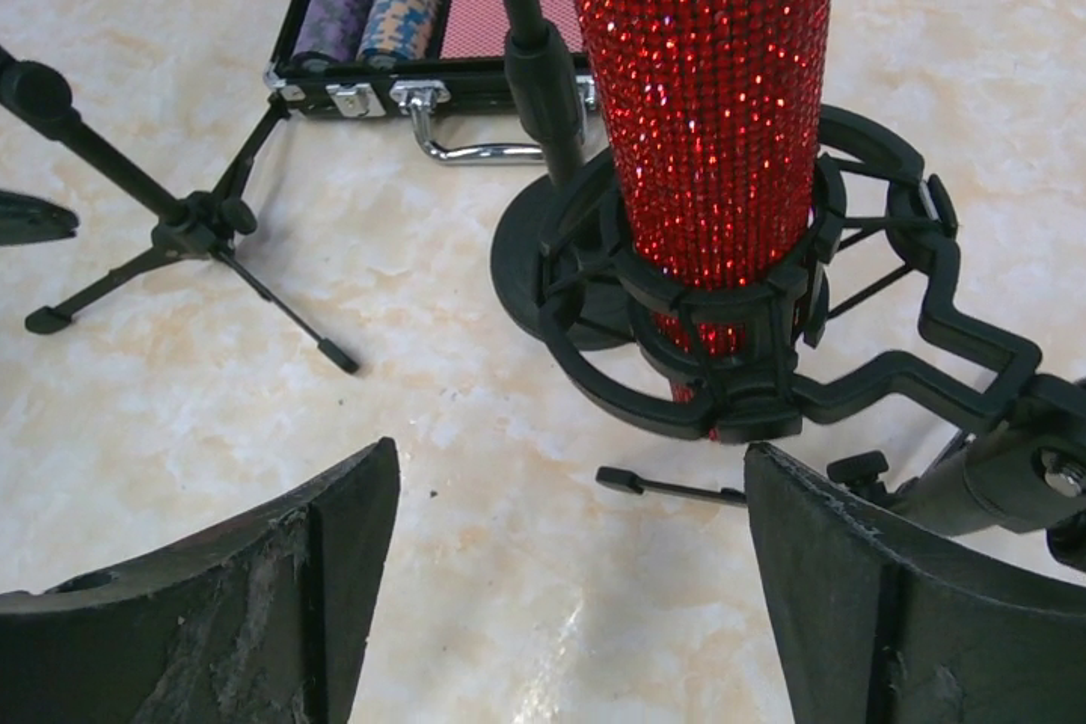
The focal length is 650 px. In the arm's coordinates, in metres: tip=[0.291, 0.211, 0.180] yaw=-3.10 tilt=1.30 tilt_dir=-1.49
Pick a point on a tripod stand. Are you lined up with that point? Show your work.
Tripod stand: pixel (199, 222)
Where the gripper would land if lowered vertically: (629, 559)
Gap right in the image ≈ -0.225 m
Gap up in the image ≈ 0.176 m
Image right, in the arm's axes = (cos(yaw), sin(yaw)) = (cos(-3.10), sin(-3.10)) = (-0.999, -0.042)
Image up, in the arm's axes = (-sin(yaw), cos(yaw)) = (0.042, -0.999)
Move = gap right × image right + gap up × image up = -0.225 × (-0.999, -0.042) + 0.176 × (0.042, -0.999) = (0.232, -0.166) m
New position = tip + move = (0.291, 0.211) + (0.232, -0.166) = (0.523, 0.045) m
Distance to move = √(0.232² + (-0.166)²) = 0.285 m
Lined up (within 0.02 m)? 0.285 ≥ 0.02, so no
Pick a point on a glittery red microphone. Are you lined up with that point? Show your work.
Glittery red microphone: pixel (709, 64)
Where the gripper would land if lowered vertically: (629, 559)
Gap right in the image ≈ 0.033 m
Gap up in the image ≈ 0.037 m
Image right, in the arm's axes = (cos(yaw), sin(yaw)) = (cos(-3.10), sin(-3.10)) = (-0.999, -0.042)
Image up, in the arm's axes = (-sin(yaw), cos(yaw)) = (0.042, -0.999)
Move = gap right × image right + gap up × image up = 0.033 × (-0.999, -0.042) + 0.037 × (0.042, -0.999) = (-0.031, -0.038) m
New position = tip + move = (0.291, 0.211) + (-0.031, -0.038) = (0.260, 0.173) m
Distance to move = √((-0.031)² + (-0.038)²) = 0.049 m
Lined up (within 0.02 m)? 0.049 ≥ 0.02, so no
